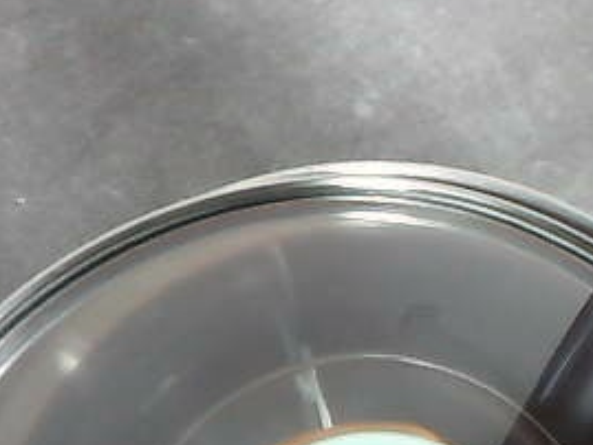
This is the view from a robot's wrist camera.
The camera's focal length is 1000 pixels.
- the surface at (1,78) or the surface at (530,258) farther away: The surface at (1,78).
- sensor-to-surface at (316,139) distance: 13.5 inches.
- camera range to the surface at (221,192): 6.8 inches.
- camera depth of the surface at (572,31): 14.1 inches.
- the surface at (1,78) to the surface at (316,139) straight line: 4.2 inches.
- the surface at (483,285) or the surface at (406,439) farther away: The surface at (483,285).
